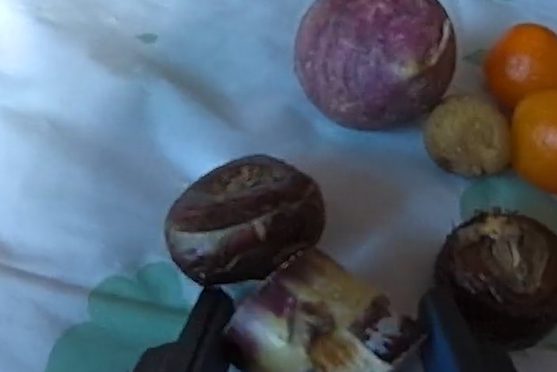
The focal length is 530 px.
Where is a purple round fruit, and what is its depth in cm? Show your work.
Location: (376, 41)
Endpoints: (294, 51), (456, 51)
Span in the image = 456 - 294 = 162 px
Physical span: about 4.8 cm
Distance from the camera = focal length * physical span / span in the image = 530 * 4.8 / 162 = 15.7 cm
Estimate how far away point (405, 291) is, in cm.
13.8
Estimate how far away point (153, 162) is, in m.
0.150
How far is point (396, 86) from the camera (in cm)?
14.5
